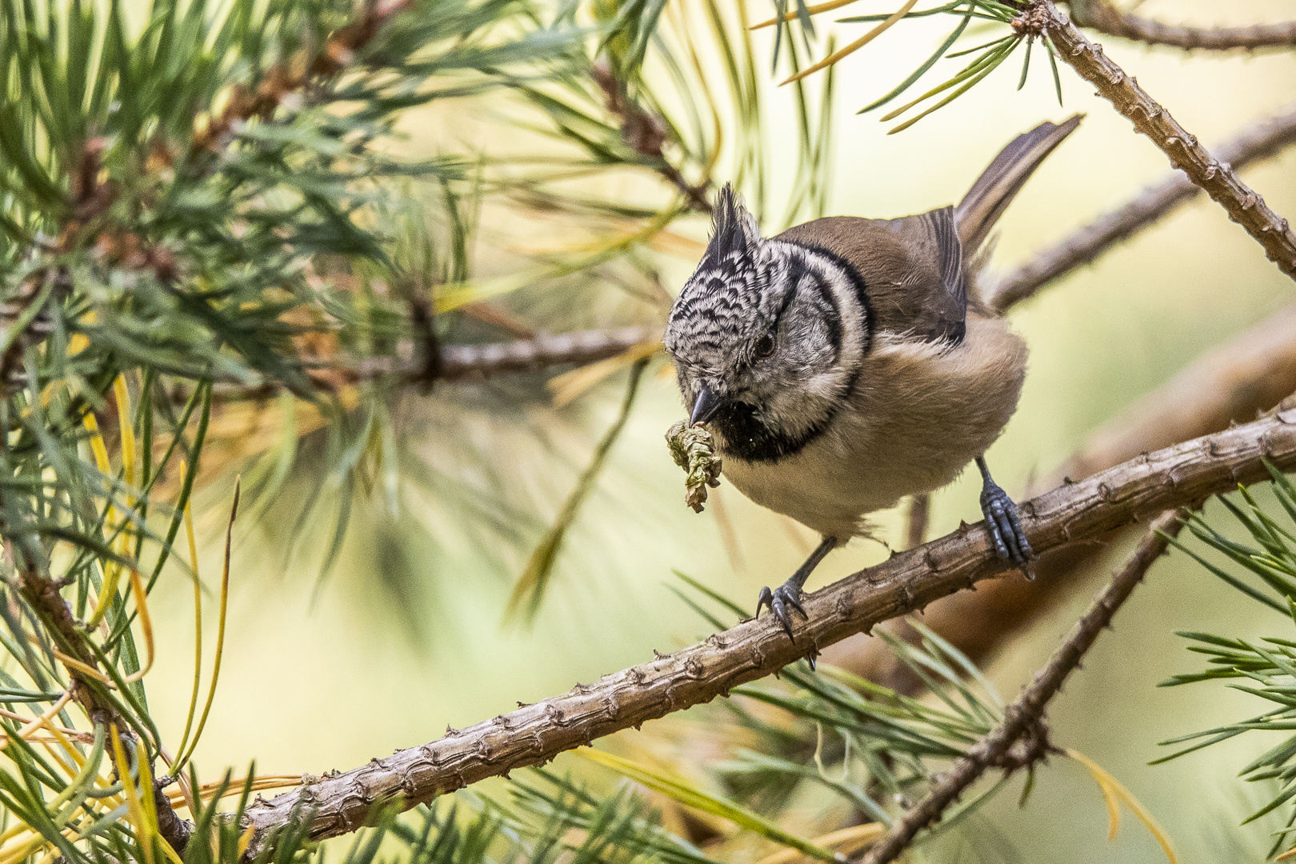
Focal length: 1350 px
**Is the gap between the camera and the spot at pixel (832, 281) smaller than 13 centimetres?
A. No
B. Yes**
A

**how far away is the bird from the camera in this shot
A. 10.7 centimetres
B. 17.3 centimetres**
B

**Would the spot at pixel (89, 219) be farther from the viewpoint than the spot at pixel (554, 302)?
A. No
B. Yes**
A

